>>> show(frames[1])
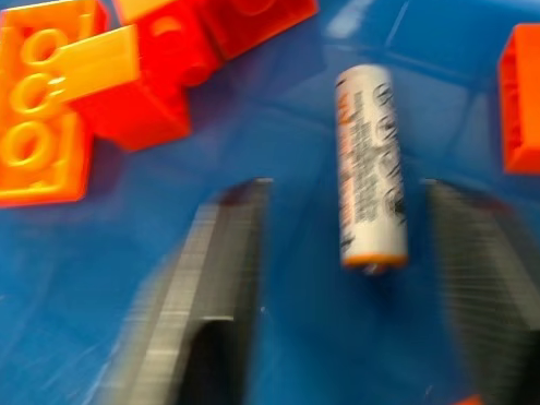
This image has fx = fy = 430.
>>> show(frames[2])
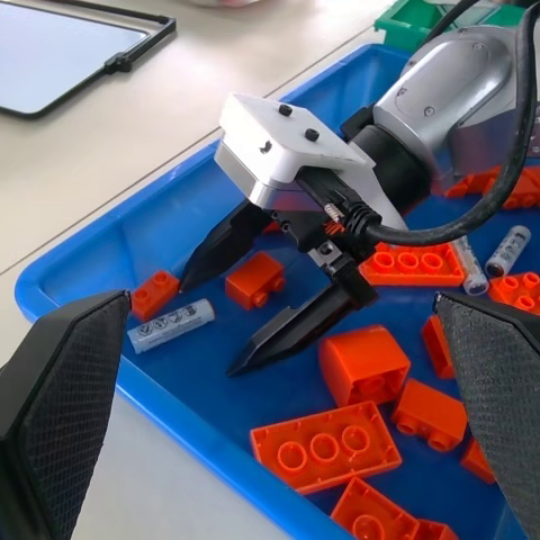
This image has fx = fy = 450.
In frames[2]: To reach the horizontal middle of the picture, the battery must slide right.
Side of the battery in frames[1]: right.
